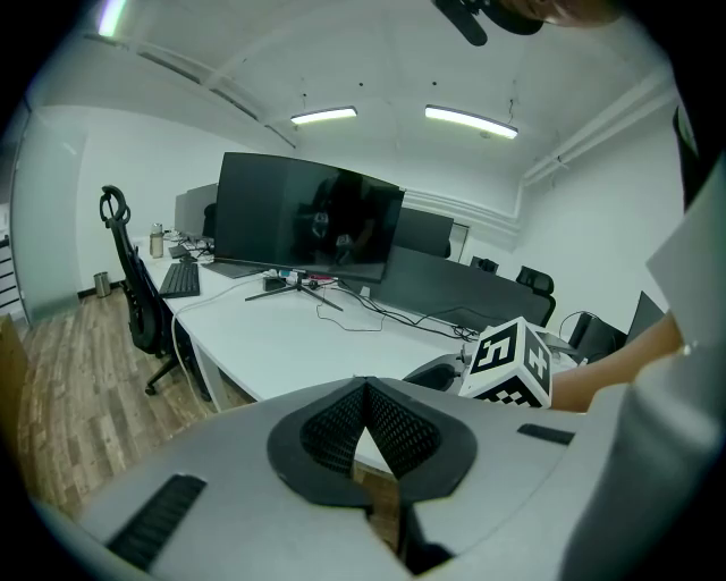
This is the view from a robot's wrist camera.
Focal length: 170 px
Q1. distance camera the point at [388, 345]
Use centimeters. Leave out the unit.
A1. 46.2

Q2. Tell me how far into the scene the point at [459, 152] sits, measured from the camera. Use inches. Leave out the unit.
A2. 94.7

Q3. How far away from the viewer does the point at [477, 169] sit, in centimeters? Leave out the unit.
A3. 241.3

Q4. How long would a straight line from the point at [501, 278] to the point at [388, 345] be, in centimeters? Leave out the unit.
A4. 51.9

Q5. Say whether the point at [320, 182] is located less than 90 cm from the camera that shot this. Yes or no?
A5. yes

